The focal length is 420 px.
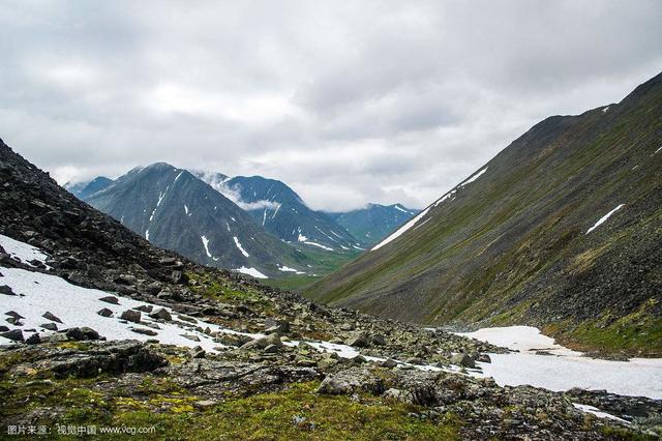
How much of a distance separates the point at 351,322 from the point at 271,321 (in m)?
19.0

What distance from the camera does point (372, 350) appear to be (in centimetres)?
3922

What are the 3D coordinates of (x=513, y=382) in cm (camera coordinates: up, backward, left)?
(-1313, -3425, -1481)

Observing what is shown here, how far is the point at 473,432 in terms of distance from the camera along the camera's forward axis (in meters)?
19.1

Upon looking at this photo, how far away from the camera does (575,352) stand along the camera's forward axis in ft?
166

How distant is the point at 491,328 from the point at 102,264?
61779 millimetres

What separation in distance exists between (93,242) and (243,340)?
25.7 m

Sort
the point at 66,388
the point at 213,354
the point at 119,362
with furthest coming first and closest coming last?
the point at 213,354
the point at 119,362
the point at 66,388

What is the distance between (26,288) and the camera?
100 feet

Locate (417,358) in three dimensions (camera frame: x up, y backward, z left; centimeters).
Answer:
(-1215, -3716, -760)

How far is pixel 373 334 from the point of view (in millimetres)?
46188

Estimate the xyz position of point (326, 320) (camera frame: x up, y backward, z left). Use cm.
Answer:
(-1312, -5550, 61)

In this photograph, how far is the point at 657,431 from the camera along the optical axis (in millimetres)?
21094

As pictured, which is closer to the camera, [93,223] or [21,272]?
[21,272]

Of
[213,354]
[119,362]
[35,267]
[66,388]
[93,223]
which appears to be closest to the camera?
[66,388]

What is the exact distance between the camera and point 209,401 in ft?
64.7

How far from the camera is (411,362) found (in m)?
35.6

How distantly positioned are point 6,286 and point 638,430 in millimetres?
38741

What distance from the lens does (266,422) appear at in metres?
17.6

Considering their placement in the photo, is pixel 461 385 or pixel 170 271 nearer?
pixel 461 385

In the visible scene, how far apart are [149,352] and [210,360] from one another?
3.64 metres

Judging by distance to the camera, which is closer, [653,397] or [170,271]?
[653,397]

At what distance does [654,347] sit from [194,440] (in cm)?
4924
